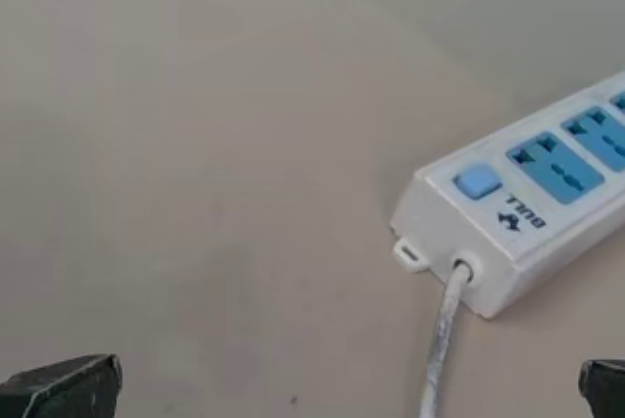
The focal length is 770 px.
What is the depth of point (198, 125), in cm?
31.7
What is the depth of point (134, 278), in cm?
26.3
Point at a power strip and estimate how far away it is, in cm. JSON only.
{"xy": [511, 207], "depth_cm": 27.8}
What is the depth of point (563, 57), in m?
0.419
